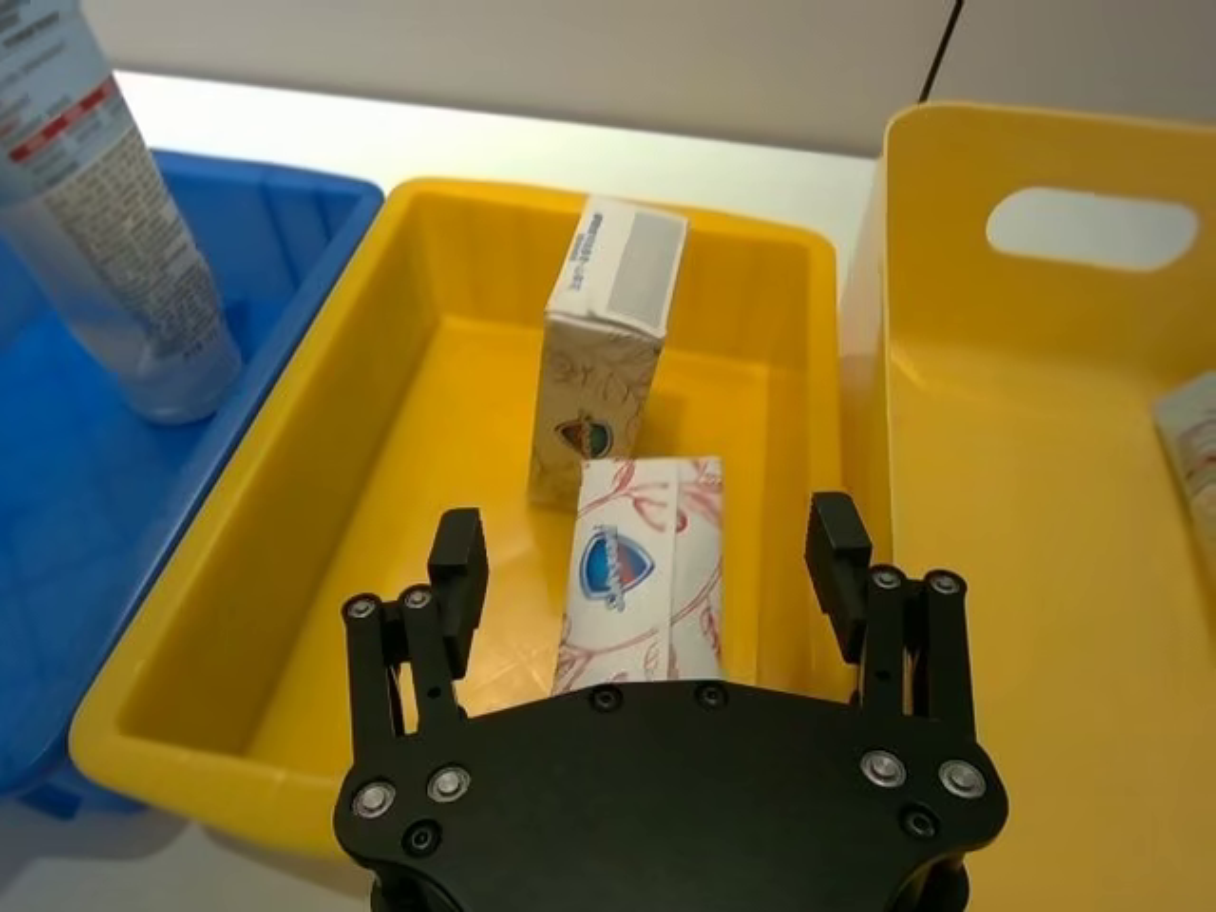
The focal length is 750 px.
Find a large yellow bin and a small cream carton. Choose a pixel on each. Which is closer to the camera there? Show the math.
Large yellow bin: pixel (394, 422), depth ≈ 30.4 cm
Small cream carton: pixel (610, 303), depth ≈ 18.9 cm
Comparison: 18.9 < 30.4
Closer: small cream carton
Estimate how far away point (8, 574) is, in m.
0.257
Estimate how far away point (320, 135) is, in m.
0.430
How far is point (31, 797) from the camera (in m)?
0.199
